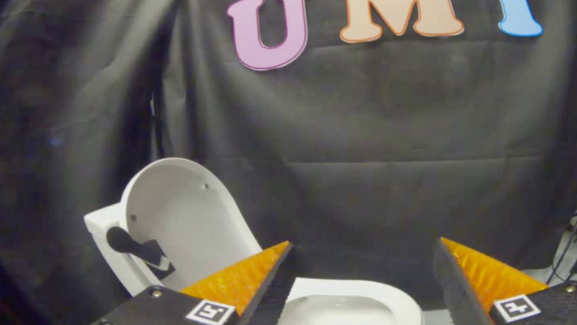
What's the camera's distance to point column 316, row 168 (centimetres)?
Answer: 79.6 cm
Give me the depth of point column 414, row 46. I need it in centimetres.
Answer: 61.0 cm
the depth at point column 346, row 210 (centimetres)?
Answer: 78.2 cm
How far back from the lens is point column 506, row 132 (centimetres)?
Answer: 54.5 cm
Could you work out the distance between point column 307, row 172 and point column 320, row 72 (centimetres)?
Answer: 34.5 cm
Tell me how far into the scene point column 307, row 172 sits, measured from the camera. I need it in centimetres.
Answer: 81.1 cm
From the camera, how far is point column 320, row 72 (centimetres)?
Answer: 73.9 cm
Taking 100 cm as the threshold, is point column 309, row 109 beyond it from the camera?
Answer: no
